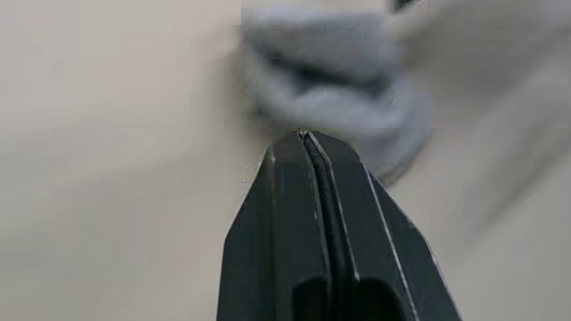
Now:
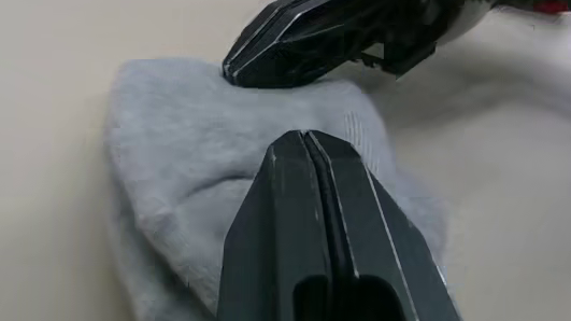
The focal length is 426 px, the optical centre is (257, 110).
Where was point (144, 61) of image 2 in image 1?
[243, 30]
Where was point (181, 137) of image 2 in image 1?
[286, 89]
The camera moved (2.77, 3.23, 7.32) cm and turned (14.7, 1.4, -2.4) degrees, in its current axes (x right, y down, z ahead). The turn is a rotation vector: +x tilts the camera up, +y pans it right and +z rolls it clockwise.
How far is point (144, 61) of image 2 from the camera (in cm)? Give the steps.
In image 1: (243, 30)
Lens distortion: small
Corrected for the turn = (243, 30) rotated by (-14.7, -1.4, 2.4) degrees = (234, 139)
Parallax in x = 234 - 144 = 90 px
Pixels from centre = 234 - 257 = -23 px
Depth = (focal length · move right - pixels from centre · move ahead) / parallax = (426 · 2.77 - (-23) · 7.32) / 90 = (1180.02 - (-168.36)) / 90 = 1348.38 / 90 = 15.0 cm
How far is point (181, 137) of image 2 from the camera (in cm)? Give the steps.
In image 1: (286, 89)
Lens distortion: small
Corrected for the turn = (286, 89) rotated by (-14.7, -1.4, 2.4) degrees = (275, 201)
Parallax in x = 275 - 181 = 94 px
Pixels from centre = 275 - 257 = 18 px
Depth = (focal length · move right - pixels from centre · move ahead) / parallax = (426 · 2.77 - 18 · 7.32) / 94 = (1180.02 - 131.76) / 94 = 1048.26 / 94 = 11.2 cm
